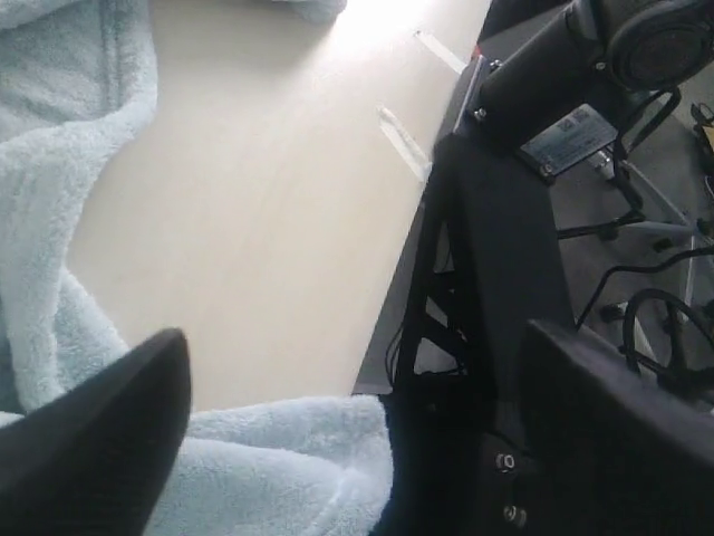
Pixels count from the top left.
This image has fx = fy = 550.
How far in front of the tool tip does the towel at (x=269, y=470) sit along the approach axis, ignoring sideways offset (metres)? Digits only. 0.081
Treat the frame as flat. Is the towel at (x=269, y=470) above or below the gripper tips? below
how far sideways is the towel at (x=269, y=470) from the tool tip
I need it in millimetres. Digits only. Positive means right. -37
